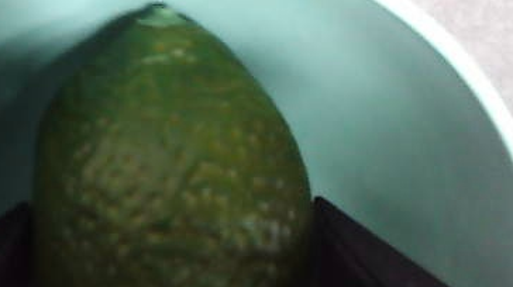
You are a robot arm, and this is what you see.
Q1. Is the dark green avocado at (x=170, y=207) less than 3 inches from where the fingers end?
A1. Yes.

